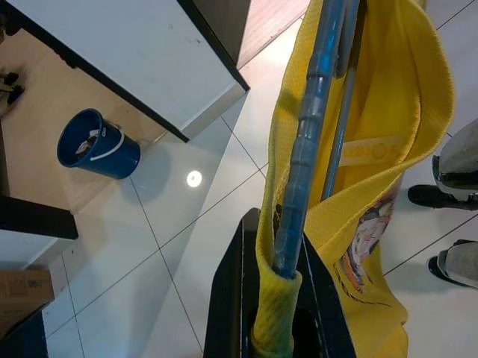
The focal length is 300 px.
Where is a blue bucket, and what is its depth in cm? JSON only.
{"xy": [105, 156], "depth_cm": 129.1}
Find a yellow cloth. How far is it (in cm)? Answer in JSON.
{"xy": [404, 86], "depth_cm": 12.6}
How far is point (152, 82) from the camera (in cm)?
110.7
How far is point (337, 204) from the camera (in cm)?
11.1
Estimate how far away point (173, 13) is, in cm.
99.1
